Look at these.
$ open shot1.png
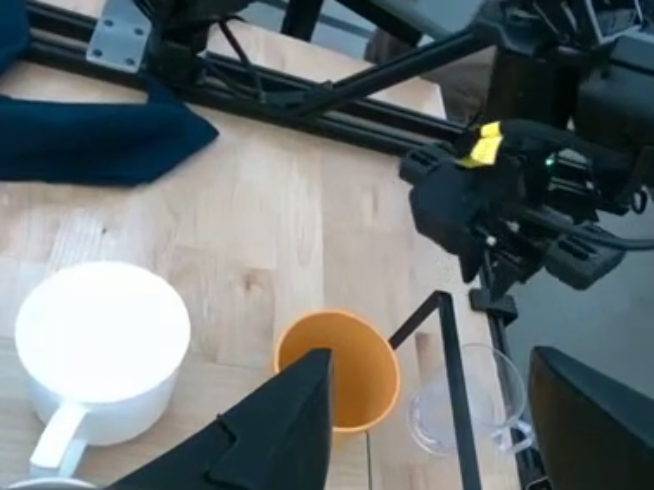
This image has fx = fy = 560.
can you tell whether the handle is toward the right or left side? Left
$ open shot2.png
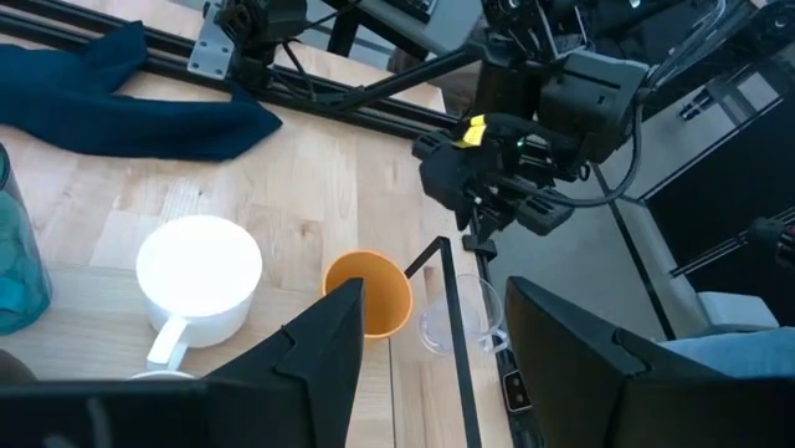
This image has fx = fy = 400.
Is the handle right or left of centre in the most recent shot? Left
